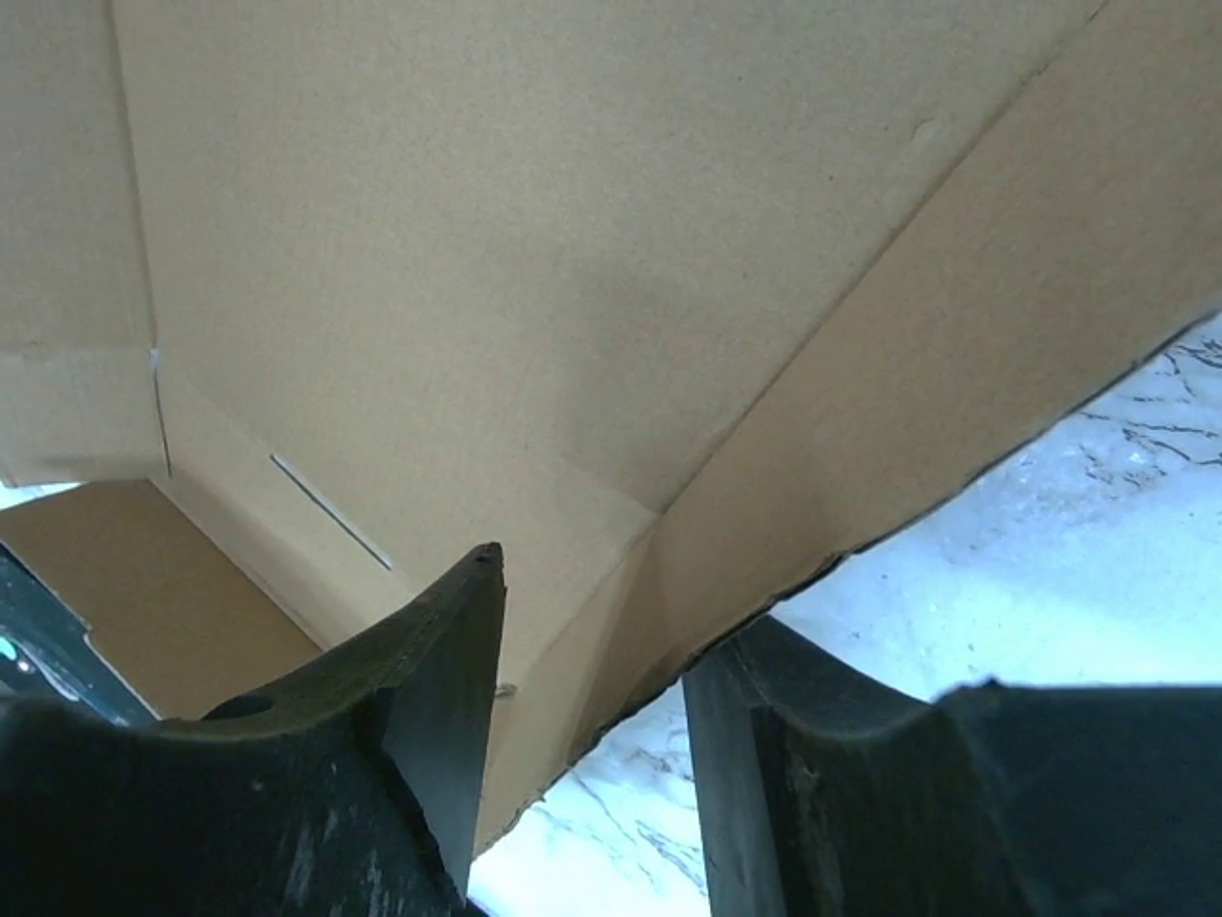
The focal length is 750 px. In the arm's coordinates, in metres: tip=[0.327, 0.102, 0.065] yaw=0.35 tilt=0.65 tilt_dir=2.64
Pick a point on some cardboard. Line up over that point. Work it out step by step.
Cardboard: pixel (669, 297)
Spot straight below the gripper: (677, 477)
Gap right in the picture ≈ -0.001 m
Gap up in the picture ≈ 0.045 m
Picture right, in the arm's axes = (cos(yaw), sin(yaw)) = (cos(0.35), sin(0.35)) = (0.939, 0.343)
Picture up, in the arm's axes = (-sin(yaw), cos(yaw)) = (-0.343, 0.939)
Move = gap right * picture right + gap up * picture up = -0.001 * (0.939, 0.343) + 0.045 * (-0.343, 0.939) = (-0.016, 0.042) m
Goal = tip + move = (0.327, 0.102) + (-0.016, 0.042) = (0.311, 0.144) m
Distance to move = sqrt((-0.016)^2 + 0.042^2) = 0.045 m
Lined up already (within 0.02 m)? 0.045 >= 0.02, so no
